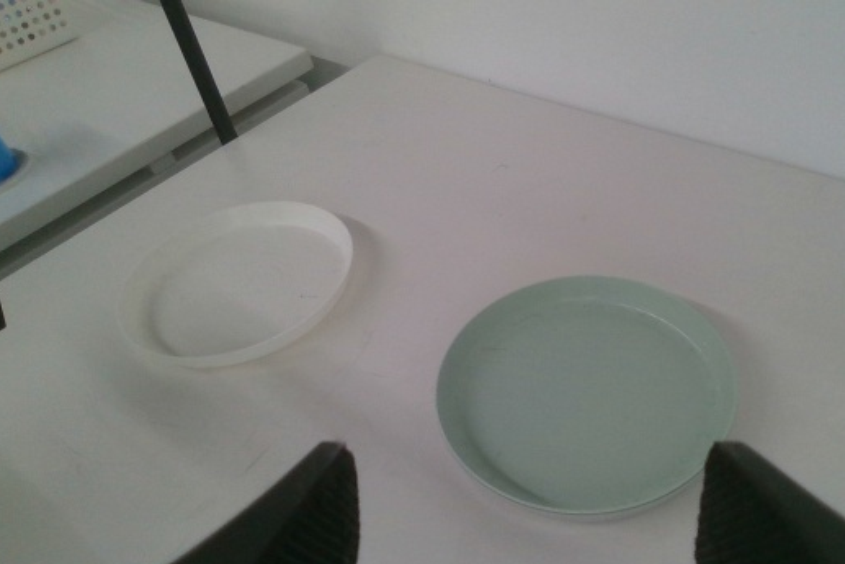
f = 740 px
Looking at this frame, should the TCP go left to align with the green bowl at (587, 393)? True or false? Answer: False.
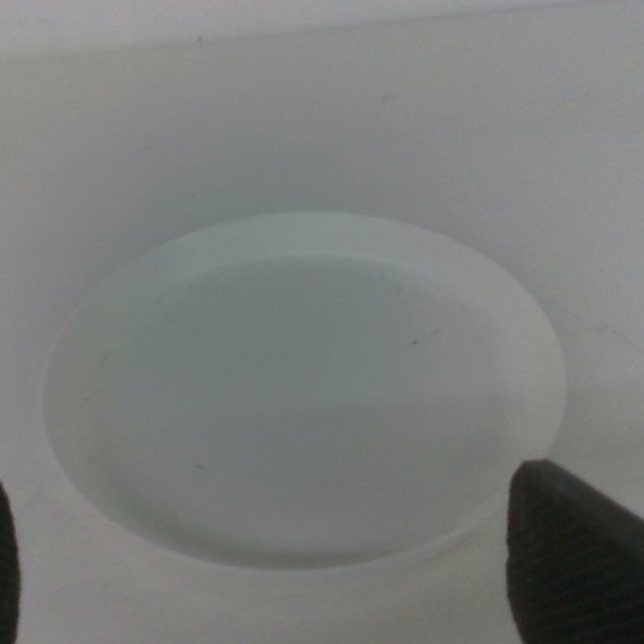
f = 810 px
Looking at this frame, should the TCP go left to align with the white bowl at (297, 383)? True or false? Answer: False.
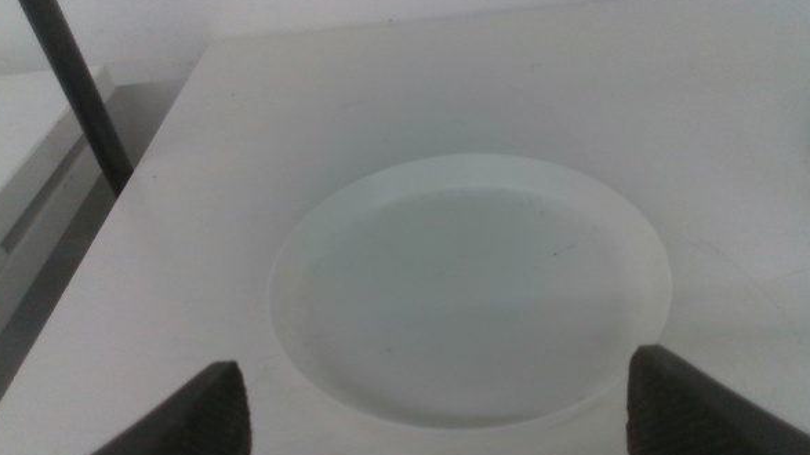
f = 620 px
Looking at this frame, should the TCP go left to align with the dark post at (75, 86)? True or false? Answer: True.
